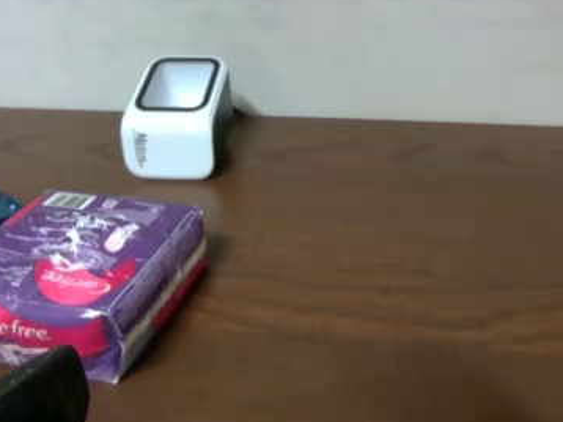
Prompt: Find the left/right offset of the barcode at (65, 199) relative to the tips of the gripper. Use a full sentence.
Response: In the left-right direction, the barcode at (65, 199) is displaced from the claw by 18.6 centimeters to the left.

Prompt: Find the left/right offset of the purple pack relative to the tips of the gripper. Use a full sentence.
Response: In the left-right direction, the purple pack is displaced from the claw by 14.2 centimeters to the left.

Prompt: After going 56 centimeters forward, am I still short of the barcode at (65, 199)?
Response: No.

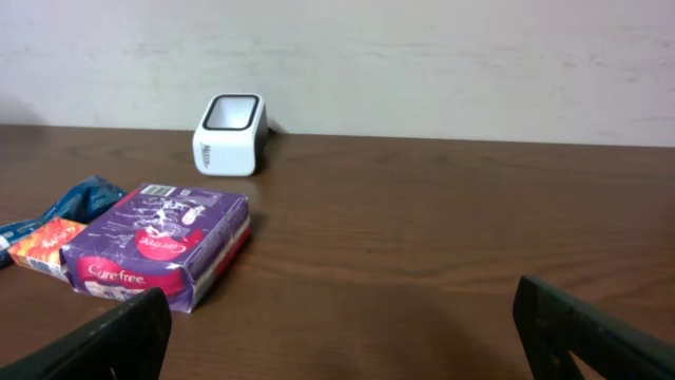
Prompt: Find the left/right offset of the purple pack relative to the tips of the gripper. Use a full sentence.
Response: In the left-right direction, the purple pack is displaced from the claw by 14.2 centimeters to the left.

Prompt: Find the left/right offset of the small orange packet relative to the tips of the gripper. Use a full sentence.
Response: In the left-right direction, the small orange packet is displaced from the claw by 27.7 centimeters to the left.

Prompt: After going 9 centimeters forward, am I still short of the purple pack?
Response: Yes.

